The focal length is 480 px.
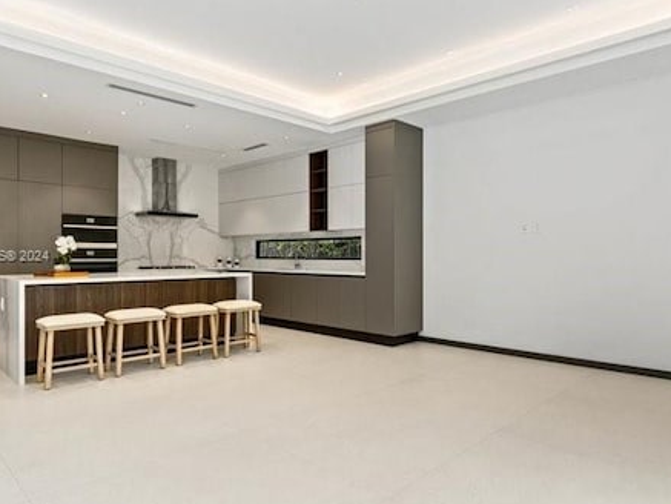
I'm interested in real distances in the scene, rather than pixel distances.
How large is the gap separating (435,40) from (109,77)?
309 centimetres

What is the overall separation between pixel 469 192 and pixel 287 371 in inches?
122

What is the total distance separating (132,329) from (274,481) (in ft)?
11.4

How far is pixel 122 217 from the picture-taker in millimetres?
8106

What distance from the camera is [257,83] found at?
18.8ft

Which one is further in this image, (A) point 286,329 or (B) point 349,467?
(A) point 286,329

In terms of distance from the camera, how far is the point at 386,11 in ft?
13.2

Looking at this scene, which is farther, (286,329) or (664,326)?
(286,329)

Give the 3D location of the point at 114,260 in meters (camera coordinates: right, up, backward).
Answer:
(-3.42, -0.13, -7.51)

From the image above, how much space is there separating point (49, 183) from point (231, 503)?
618 centimetres

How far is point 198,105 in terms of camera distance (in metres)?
5.40

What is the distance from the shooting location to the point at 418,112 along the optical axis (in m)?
5.71

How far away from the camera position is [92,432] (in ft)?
10.4

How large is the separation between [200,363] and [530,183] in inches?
165

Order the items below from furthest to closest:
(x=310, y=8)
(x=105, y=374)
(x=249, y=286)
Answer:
(x=249, y=286), (x=105, y=374), (x=310, y=8)

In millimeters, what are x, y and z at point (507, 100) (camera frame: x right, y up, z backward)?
(1884, 1653, -5267)

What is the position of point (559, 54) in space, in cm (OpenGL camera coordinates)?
(201, 176, -431)

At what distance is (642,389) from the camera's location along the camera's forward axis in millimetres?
4172

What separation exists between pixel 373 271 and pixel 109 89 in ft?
11.9

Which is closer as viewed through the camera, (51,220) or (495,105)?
(495,105)

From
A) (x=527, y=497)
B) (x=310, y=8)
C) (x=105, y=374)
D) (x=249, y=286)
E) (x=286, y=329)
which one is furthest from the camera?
(x=286, y=329)

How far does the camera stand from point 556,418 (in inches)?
135

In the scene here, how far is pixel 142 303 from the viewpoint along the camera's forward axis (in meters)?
5.45
